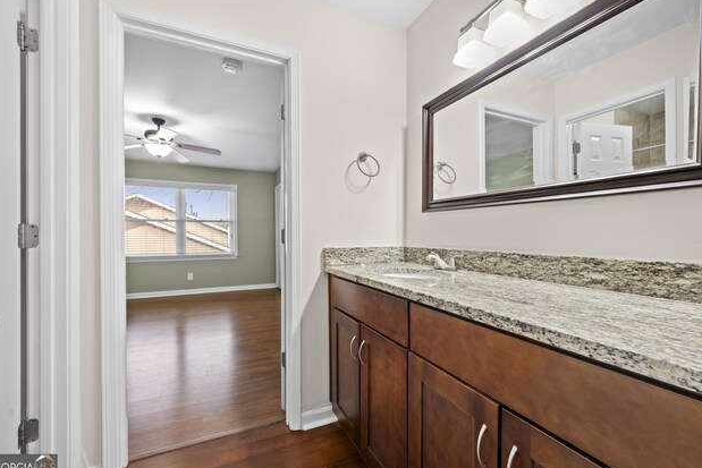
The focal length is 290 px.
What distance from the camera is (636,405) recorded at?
470 millimetres

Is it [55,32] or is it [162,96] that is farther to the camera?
[162,96]

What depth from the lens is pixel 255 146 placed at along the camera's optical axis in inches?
171

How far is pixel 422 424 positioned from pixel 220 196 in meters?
5.56

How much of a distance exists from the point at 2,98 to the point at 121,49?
1.92 feet

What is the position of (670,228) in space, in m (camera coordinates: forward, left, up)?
(0.86, -0.94, 0.02)

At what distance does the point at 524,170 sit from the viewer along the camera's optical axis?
128 cm

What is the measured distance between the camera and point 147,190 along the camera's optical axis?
5.01 m

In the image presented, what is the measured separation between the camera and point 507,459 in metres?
0.67

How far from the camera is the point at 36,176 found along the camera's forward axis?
1062 millimetres

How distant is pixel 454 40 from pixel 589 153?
1018 millimetres

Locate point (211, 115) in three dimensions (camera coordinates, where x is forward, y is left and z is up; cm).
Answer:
(324, 157, 134)

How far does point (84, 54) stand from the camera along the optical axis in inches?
49.6

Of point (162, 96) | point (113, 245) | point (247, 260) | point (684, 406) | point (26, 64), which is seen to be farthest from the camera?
point (247, 260)

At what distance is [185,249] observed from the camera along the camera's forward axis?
17.4ft

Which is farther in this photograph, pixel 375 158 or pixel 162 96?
pixel 162 96

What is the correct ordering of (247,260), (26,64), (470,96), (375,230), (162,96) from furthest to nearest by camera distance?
(247,260) > (162,96) > (375,230) > (470,96) > (26,64)

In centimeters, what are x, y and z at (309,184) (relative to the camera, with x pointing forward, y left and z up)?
(170, 25, 29)

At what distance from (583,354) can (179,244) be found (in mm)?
5922

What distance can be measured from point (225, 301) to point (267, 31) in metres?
4.12

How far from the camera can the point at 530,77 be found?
1.25 meters

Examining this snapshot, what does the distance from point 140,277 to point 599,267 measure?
19.5ft

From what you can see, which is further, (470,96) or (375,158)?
(375,158)
